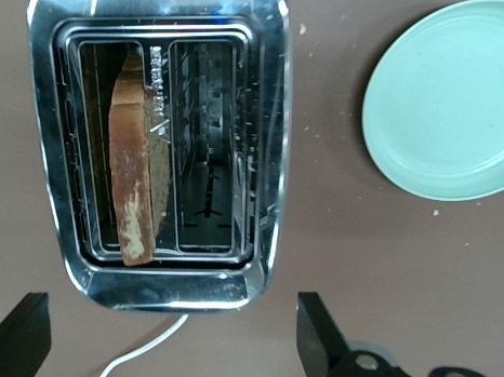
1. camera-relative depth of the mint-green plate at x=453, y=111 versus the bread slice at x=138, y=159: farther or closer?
farther
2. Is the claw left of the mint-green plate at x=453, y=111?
Yes
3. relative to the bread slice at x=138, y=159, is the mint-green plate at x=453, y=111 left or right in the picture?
right
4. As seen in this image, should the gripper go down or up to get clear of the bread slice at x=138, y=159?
down
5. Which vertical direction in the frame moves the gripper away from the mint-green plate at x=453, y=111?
down
